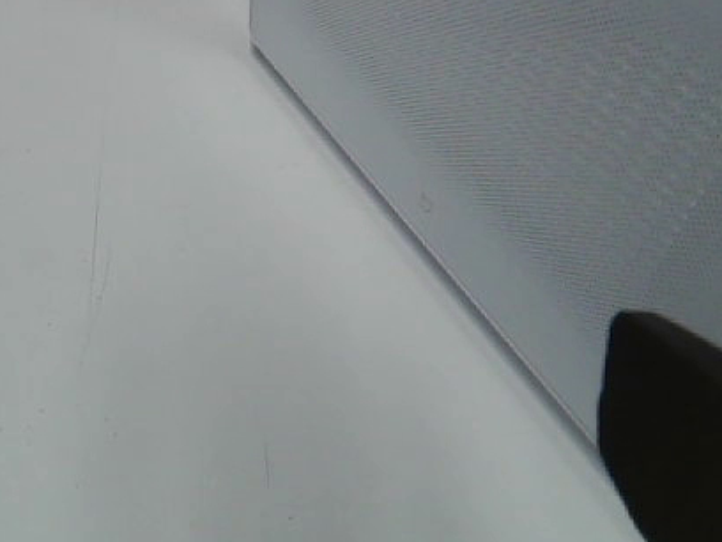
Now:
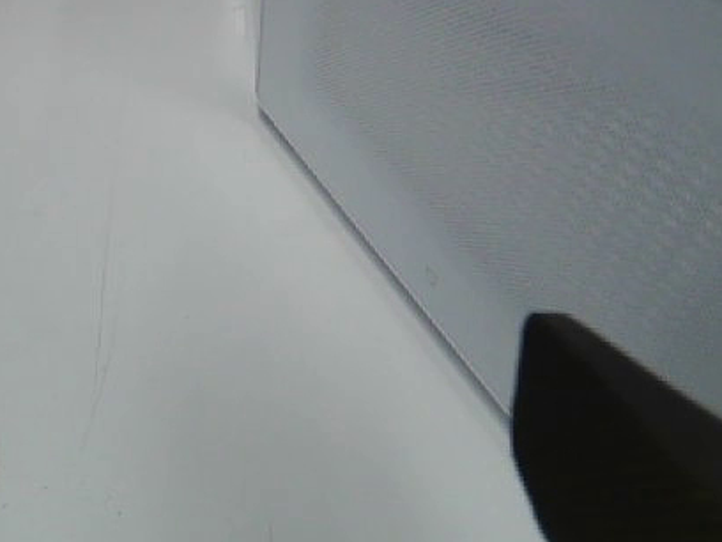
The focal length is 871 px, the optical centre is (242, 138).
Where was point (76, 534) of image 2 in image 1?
[73, 462]
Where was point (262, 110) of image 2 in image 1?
[256, 47]
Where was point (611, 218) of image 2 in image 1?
[609, 137]
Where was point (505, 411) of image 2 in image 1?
[500, 340]
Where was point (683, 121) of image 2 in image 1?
[685, 30]
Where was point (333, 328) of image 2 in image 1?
[328, 262]
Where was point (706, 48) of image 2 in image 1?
out of view
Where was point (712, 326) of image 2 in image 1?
[710, 241]
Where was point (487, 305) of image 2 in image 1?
[483, 234]
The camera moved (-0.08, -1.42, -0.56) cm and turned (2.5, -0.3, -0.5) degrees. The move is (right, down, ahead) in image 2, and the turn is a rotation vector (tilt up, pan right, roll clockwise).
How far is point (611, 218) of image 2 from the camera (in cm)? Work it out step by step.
In image 1: (609, 137)
Lens distortion: small
Without the rotation = (609, 137) rotated by (-2.5, 0.3, 0.5) degrees = (615, 178)
Disparity in y = 178 − 218 = -40 px
Pixels from centre = 178 − 138 = 40 px
Depth = (focal length × move down − pixels from centre × move ahead) / disparity = (871 × (-1.42) − 40 × (-0.56)) / (-40) = (-1236.82 − (-22.4)) / (-40) = -1214.42 / (-40) = 30.4 cm
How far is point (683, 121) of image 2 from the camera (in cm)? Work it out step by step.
In image 1: (685, 30)
Lens distortion: small
Without the rotation = (685, 30) rotated by (-2.5, 0.3, 0.5) degrees = (690, 72)
Disparity in y = 72 − 121 = -49 px
Pixels from centre = 72 − 138 = -66 px
Depth = (focal length × move down − pixels from centre × move ahead) / disparity = (871 × (-1.42) − (-66) × (-0.56)) / (-49) = (-1236.82 − 36.96) / (-49) = -1273.78 / (-49) = 26.0 cm
